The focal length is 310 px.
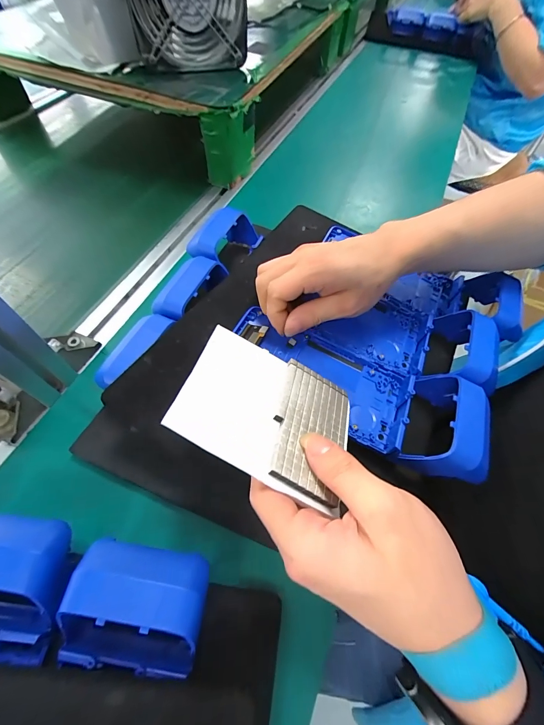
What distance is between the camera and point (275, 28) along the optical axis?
1.979 feet

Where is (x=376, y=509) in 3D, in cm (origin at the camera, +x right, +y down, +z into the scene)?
(5.2, 7.2, 15.5)

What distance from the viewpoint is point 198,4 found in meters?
0.394

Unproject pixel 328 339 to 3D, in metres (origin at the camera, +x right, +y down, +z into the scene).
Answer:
(0.055, -0.023, 0.304)

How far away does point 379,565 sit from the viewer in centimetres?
14.7

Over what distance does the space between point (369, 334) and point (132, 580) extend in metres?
0.274

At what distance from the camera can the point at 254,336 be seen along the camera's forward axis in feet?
0.933

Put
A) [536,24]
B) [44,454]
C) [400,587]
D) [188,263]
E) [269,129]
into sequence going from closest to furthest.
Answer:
[400,587], [44,454], [188,263], [269,129], [536,24]

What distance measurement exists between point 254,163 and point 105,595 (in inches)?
22.54

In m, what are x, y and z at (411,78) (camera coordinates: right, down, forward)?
(0.358, -0.731, 0.805)

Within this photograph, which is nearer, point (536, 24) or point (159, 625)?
point (159, 625)

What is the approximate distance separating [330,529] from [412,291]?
0.970ft

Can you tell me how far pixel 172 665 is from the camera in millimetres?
189

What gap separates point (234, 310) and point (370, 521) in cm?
21.5

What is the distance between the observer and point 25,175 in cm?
48.8

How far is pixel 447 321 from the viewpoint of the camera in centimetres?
32.4

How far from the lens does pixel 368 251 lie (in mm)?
265

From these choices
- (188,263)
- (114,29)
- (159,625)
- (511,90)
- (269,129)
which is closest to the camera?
(159,625)

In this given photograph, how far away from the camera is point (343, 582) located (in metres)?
0.146

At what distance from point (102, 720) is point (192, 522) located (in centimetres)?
11.0

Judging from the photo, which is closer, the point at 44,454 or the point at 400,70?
the point at 44,454

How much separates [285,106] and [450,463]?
0.729 m

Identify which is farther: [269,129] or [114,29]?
[269,129]
